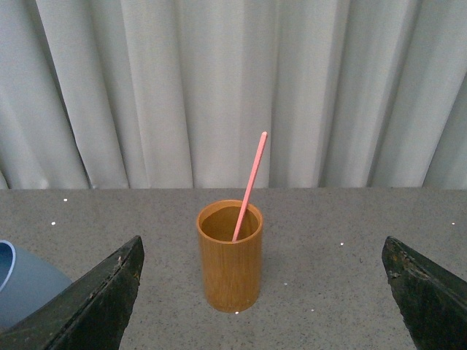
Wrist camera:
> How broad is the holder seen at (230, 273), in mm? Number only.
74
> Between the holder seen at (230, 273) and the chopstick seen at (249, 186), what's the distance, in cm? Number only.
10.9
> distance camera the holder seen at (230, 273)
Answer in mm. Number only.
343
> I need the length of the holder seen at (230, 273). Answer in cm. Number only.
14.6
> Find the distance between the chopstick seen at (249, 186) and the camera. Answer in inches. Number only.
14.5
